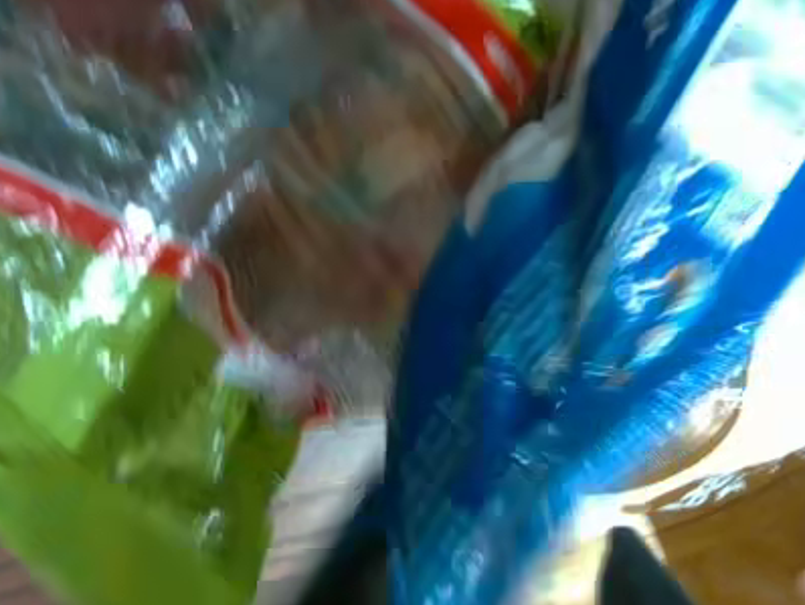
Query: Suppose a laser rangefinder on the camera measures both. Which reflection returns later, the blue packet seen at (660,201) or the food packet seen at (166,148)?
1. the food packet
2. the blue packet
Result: 1. the food packet
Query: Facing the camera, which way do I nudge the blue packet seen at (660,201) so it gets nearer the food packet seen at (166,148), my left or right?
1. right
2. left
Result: 1. right
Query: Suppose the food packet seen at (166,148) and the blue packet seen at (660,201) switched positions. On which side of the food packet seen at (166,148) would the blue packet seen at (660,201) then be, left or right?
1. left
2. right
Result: 1. left
